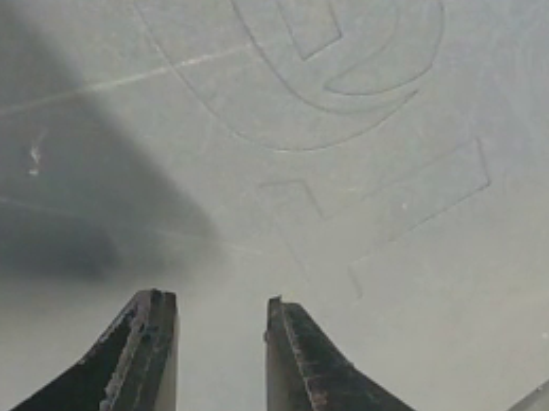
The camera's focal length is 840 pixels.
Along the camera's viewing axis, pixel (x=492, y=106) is 17.8 cm out.
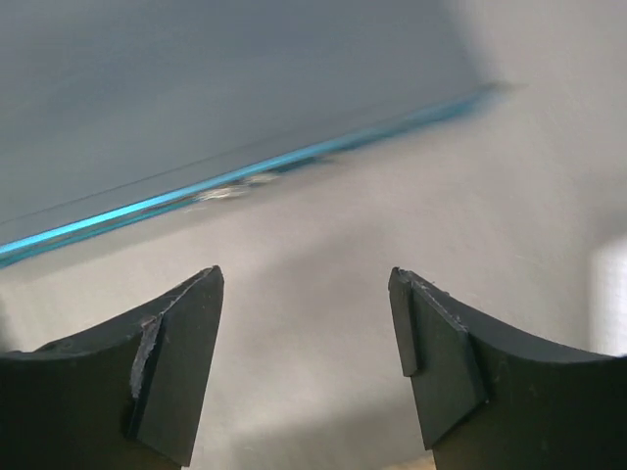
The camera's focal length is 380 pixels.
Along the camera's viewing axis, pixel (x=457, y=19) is 32.3 cm out.
